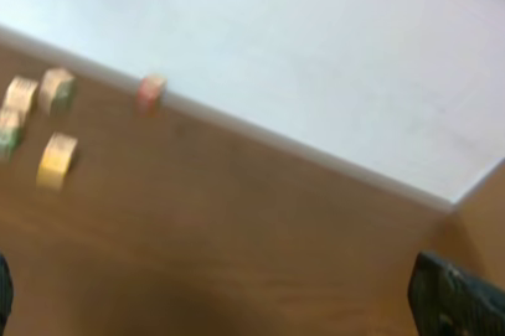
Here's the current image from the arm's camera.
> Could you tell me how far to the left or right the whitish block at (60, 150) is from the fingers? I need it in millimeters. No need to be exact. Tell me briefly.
It's 169 millimetres to the left.
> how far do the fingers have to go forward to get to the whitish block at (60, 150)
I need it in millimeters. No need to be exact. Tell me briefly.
347 millimetres in the pointing direction.
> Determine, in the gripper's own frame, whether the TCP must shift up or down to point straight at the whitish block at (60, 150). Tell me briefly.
Move the gripper down.
